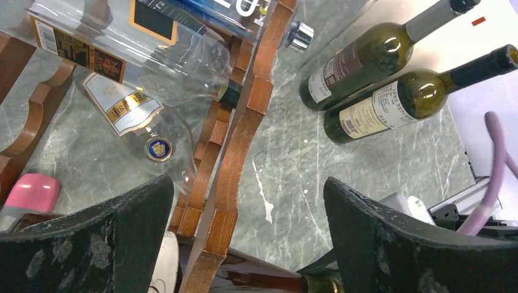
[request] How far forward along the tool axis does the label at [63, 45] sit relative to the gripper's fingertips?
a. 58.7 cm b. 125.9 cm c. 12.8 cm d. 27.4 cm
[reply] c
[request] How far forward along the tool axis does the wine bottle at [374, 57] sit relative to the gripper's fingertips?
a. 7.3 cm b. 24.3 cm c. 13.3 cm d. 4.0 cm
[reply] b
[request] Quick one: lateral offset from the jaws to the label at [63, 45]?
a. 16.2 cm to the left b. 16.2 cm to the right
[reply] a
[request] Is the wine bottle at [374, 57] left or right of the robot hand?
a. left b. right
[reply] b
